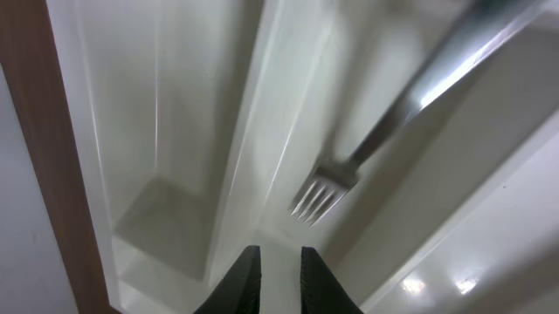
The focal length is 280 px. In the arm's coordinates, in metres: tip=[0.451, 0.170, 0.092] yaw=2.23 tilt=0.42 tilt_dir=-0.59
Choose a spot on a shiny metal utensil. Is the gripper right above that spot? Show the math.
Shiny metal utensil: at (493, 18)
Going straight down, the gripper lands at: (341, 134)
Error right in the image: about 0.055 m
Error up in the image: about 0.068 m
Image right, in the arm's axes = (cos(yaw), sin(yaw)) = (cos(2.23), sin(2.23)) = (-0.612, 0.790)
Image up, in the arm's axes = (-sin(yaw), cos(yaw)) = (-0.790, -0.612)
Move = error right * image right + error up * image up = 0.055 * (-0.612, 0.790) + 0.068 * (-0.790, -0.612) = (-0.087, 0.002) m
Goal = tip + move = (0.451, 0.170) + (-0.087, 0.002) = (0.364, 0.172) m
Length of the move = sqrt((-0.087)^2 + 0.002^2) = 0.087 m
Lined up (within 0.02 m)? 0.087 >= 0.02, so no
